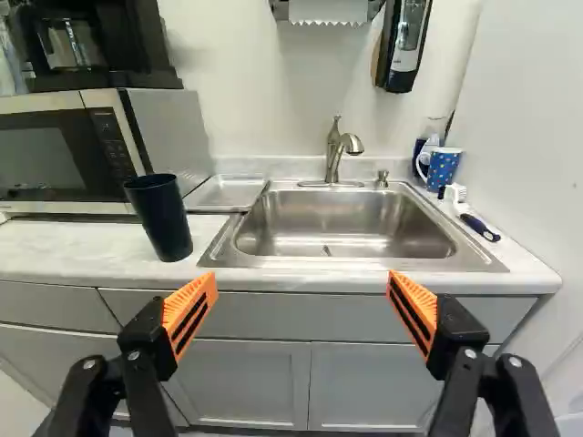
Write the position of the black cup relative to the camera as x, y, z, in cm, using the axes x right, y up, z backward.
-25.6, 5.4, -38.4
Report the vector from the camera to the blue dotted mug as three numbers in cm, with axes x right, y up, z backward.
47.0, 22.1, -70.1
